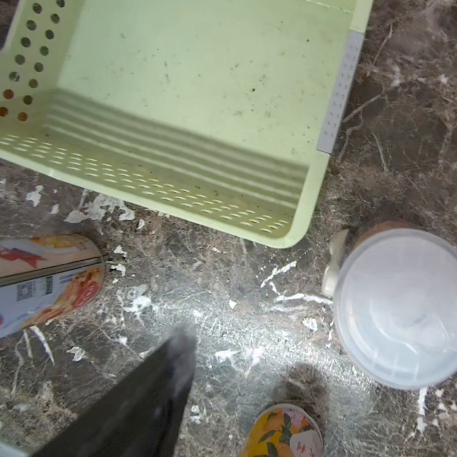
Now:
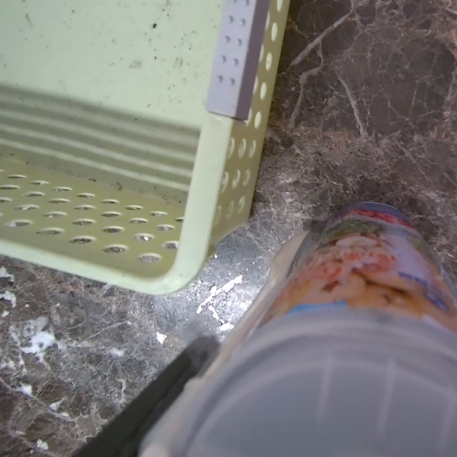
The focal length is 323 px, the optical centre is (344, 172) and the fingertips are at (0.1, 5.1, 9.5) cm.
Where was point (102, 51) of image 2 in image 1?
[216, 102]
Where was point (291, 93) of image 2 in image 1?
[340, 140]
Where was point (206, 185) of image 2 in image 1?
[313, 189]
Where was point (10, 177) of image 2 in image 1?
[143, 177]
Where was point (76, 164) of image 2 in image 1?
[187, 175]
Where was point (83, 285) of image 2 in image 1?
[178, 262]
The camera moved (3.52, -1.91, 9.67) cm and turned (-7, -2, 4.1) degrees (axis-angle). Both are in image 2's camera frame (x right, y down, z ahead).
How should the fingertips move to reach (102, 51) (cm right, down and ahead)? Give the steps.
Same point in image 1: (216, 102)
Lens distortion: small
With the camera's turn undone = (216, 102) rotated by (7, 2, -4.1) degrees = (219, 70)
Parallax in x = 219 − 102 = 117 px
Pixels from centre = 219 − 344 = -125 px
Depth = (focal length × move right − pixels from centre × move ahead) / parallax = (323 × 3.52 − (-125) × 9.67) / 117 = (1136.96 − (-1208.75)) / 117 = 2345.71 / 117 = 20.0 cm
Right of the camera ≈ -15.0 cm
Down from the camera ≈ -7.0 cm
Offset = (right, down, depth) − fingertips = (-15.0, -7.0, 20.0) − (0.1, 5.1, 9.5) = (-15.1, -12.1, 10.5) cm
Is that point where the fingertips would close? no
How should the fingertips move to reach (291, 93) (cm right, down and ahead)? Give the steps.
Same point in image 1: (340, 140)
Lens distortion: small
With the camera's turn undone = (340, 140) rotated by (7, 2, -4.1) degrees = (348, 99)
Parallax in x = 348 − 291 = 57 px
Pixels from centre = 348 − 344 = 4 px
Depth = (focal length × move right − pixels from centre × move ahead) / parallax = (323 × 3.52 − 4 × 9.67) / 57 = (1136.96 − 38.68) / 57 = 1098.28 / 57 = 19.3 cm
Right of the camera ≈ -3.2 cm
Down from the camera ≈ -4.4 cm
Offset = (right, down, depth) − fingertips = (-3.2, -4.4, 19.3) − (0.1, 5.1, 9.5) = (-3.3, -9.5, 9.8) cm
Is that point where the fingertips would close? no
